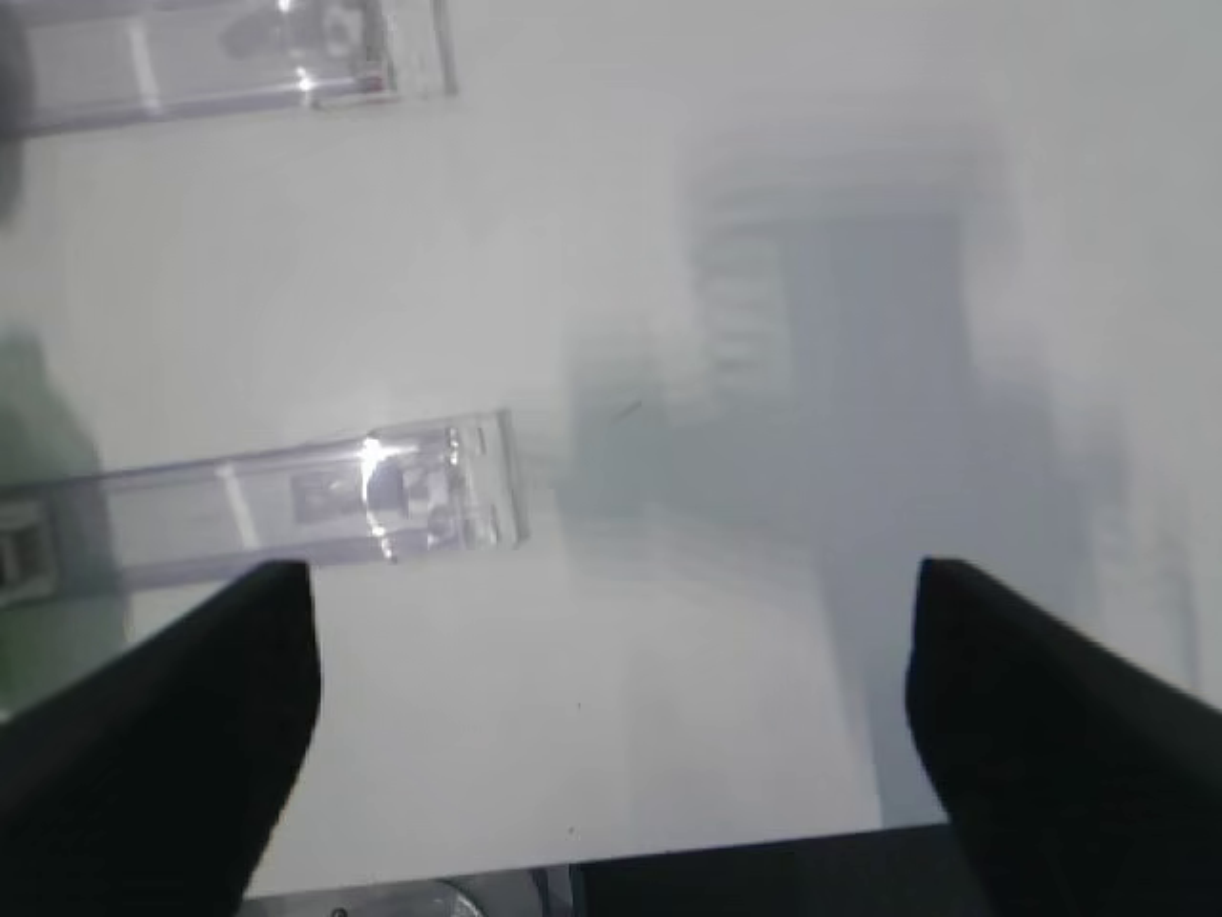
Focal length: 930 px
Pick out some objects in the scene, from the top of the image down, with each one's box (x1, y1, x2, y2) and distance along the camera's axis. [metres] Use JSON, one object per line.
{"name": "clear plastic tube", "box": [0, 0, 454, 136], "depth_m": 0.245}
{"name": "clear plastic tube", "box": [0, 415, 523, 606], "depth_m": 0.260}

